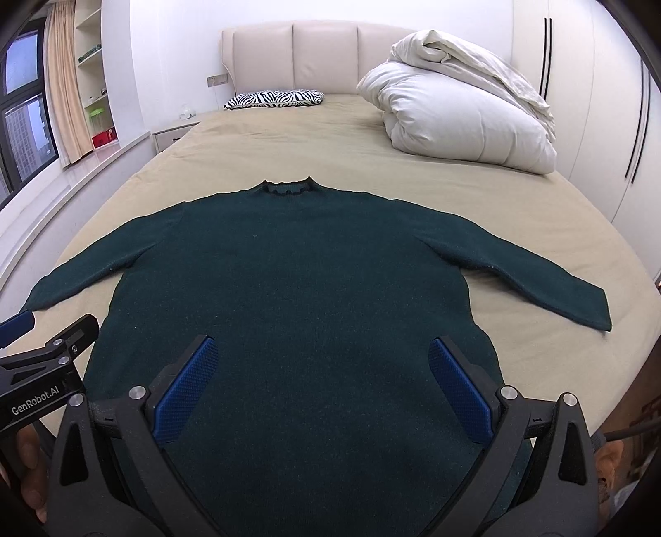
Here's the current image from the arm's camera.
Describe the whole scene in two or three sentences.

A dark green sweater is spread out on a bed with a beige cover, with black gripper jaws with blue pads in front of it. A bundled white duvet and a small black-and-white pillow lie near the padded headboard. There is a window with a curtain on the left and white wardrobe doors on the right.

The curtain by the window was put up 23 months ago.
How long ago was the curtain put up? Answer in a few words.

23 months ago

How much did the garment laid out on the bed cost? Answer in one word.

Unknown

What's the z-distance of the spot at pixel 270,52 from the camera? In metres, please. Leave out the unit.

1.241

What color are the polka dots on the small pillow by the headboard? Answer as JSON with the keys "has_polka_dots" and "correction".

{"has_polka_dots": false, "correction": "The small pillow has black and white zebra-like stripes, not polka dots."}

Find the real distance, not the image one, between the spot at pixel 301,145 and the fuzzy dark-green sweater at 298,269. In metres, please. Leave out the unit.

0.485

